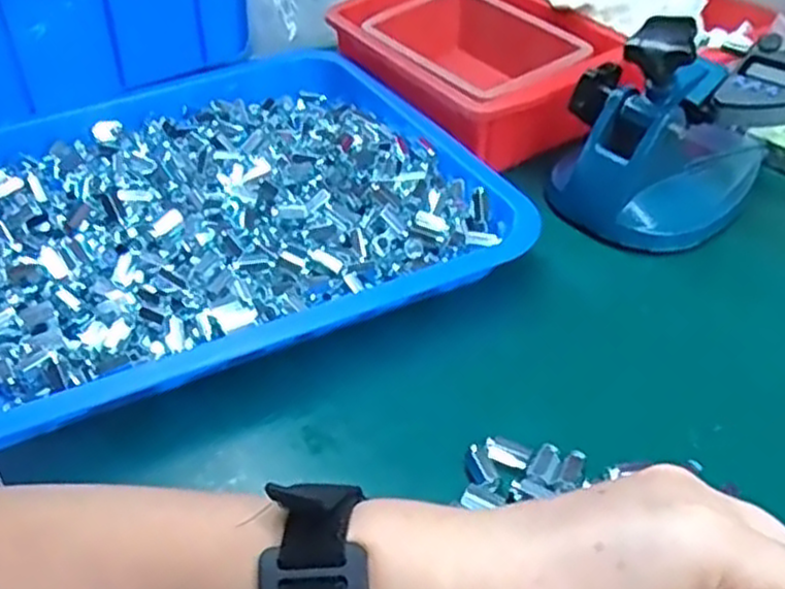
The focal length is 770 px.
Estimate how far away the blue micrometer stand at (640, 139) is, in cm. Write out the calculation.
Edge pixels: (655, 16), (655, 255)
True span ≈ 14.8 cm
Span in pixels = 255 - 16 = 239 px
Distance = focal length * true span / span in pixels = 770 * 14.8 / 239 = 47.7 cm
